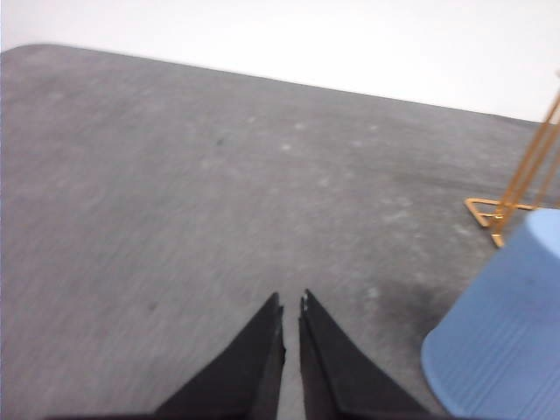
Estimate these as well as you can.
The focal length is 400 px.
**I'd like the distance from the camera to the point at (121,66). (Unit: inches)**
It's about 24.3 inches away.

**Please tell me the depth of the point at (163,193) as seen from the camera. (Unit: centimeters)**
Somewhere near 35.3 centimeters.

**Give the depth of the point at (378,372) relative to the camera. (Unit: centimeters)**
Maybe 8.2 centimeters.

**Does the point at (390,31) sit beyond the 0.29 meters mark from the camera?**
Yes.

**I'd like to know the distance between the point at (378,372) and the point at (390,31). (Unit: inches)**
26.5 inches or so.

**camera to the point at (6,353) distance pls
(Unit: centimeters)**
The depth is 20.8 centimeters.

